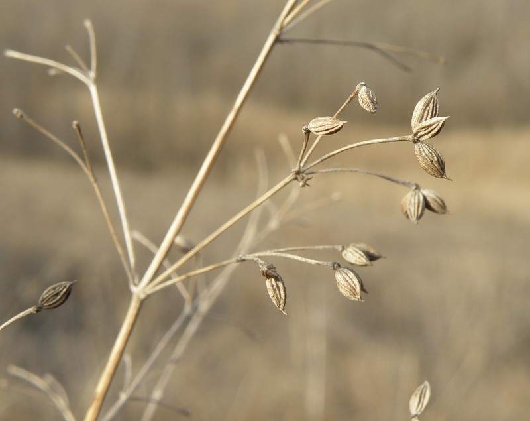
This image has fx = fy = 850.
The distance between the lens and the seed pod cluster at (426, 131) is 11.1 cm.
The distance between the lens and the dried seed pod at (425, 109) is 11.4 cm.
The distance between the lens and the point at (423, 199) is 12.2 cm.
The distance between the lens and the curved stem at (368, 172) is 11.8 cm.
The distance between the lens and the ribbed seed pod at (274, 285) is 11.8 cm.
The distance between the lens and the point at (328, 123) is 11.4 cm.
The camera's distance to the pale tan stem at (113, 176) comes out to 13.3 cm.
